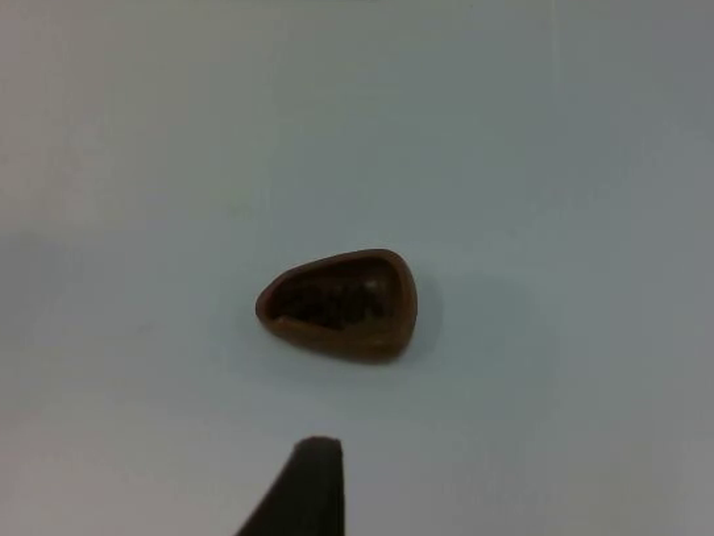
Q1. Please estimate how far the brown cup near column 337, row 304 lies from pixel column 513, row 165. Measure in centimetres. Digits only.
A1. 17.8

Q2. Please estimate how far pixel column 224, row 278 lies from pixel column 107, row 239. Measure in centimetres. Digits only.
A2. 8.9

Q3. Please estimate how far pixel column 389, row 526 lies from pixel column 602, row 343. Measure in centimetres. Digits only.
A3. 16.8

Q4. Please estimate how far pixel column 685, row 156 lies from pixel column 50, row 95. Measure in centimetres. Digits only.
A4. 48.6

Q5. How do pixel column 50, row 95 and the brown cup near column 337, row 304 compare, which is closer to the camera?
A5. brown cup near column 337, row 304

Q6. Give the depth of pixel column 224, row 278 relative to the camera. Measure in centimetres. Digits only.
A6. 51.5

